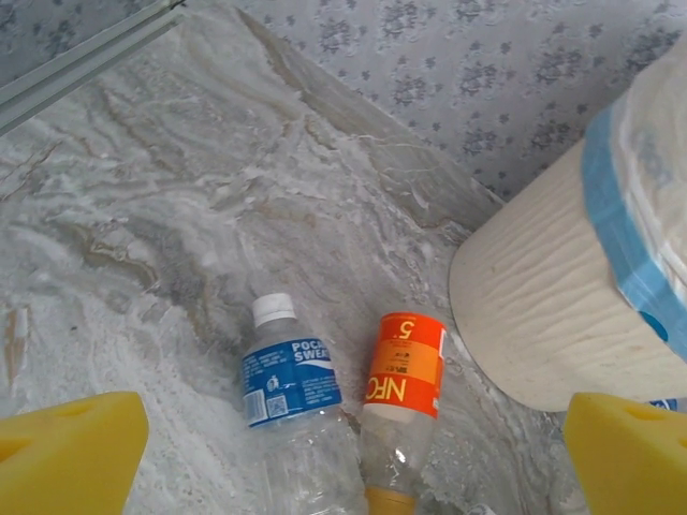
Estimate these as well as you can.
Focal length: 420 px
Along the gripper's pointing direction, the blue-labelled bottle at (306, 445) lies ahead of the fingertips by 6.0 inches.
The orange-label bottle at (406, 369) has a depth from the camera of 12.7 inches.
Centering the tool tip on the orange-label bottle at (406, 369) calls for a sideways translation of 1.6 inches right.
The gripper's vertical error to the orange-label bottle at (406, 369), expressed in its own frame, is 5.7 inches down.
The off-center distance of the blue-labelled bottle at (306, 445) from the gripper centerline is 1.4 inches left.
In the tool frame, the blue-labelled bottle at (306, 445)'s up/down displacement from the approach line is 7.4 inches down.
